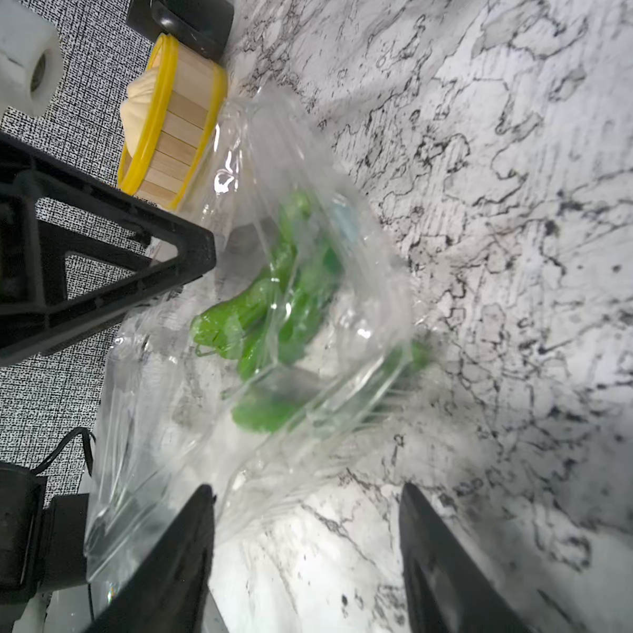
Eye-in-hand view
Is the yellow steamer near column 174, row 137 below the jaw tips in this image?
No.
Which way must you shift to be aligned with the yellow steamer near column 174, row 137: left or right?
Left.
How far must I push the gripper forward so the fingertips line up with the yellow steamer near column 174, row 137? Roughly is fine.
Around 32 cm.
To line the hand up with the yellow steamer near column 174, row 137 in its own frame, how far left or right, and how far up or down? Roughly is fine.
13 cm to the left / 7 cm up.
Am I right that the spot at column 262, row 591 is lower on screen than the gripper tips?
Yes.
